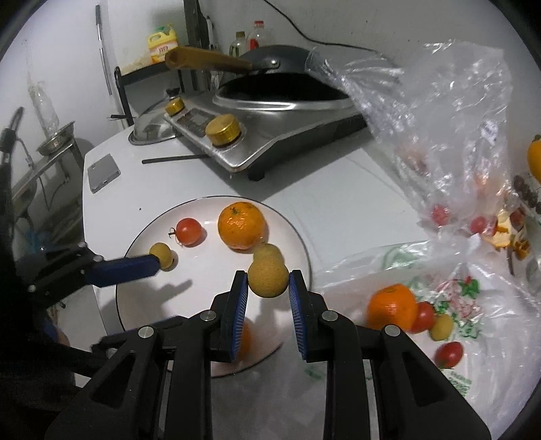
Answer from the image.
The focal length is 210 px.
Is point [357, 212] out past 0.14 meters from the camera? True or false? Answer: true
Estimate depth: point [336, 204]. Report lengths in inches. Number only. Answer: 10
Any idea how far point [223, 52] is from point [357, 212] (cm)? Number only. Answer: 96
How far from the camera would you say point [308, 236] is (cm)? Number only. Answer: 22
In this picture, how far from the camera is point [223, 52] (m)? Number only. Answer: 0.72
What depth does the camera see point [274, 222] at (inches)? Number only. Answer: 8
